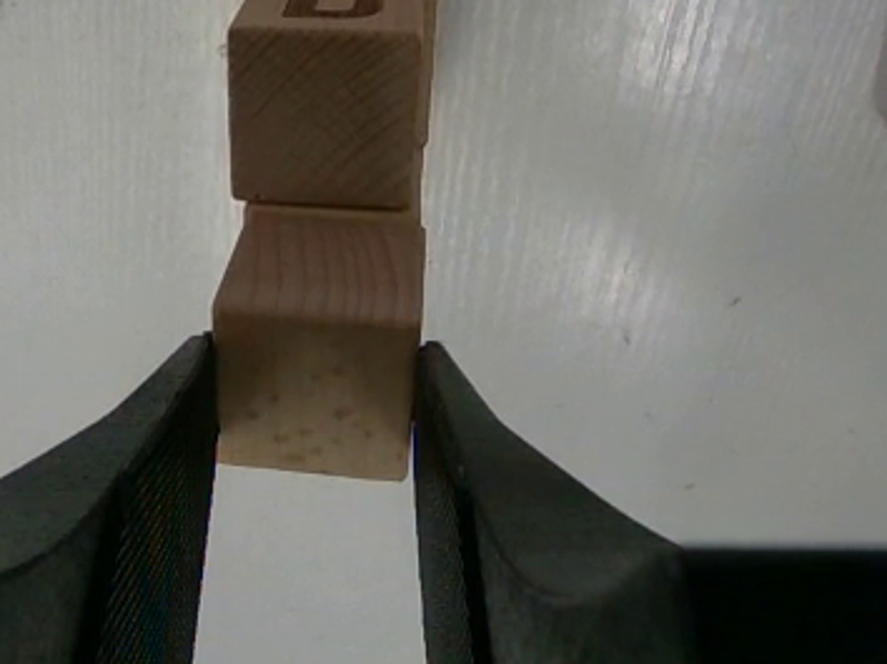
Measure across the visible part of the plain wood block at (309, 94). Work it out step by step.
Actual span ≈ 3.0 cm
Endpoints: (229, 91), (419, 99)
Span in the image = sqrt((419 - 229)^2 + (99 - 91)^2) = 190 px
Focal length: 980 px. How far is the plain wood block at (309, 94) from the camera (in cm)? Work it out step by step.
Depth = focal length * actual span / span in the image = 980 * 3.0 / 190 = 15.5 cm
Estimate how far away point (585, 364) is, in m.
0.301
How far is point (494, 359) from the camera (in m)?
0.302
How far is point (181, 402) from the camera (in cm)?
11.5
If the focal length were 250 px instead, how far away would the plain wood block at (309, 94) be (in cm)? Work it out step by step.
Depth = focal length * actual span / span in the image = 250 * 3.0 / 190 = 3.9 cm
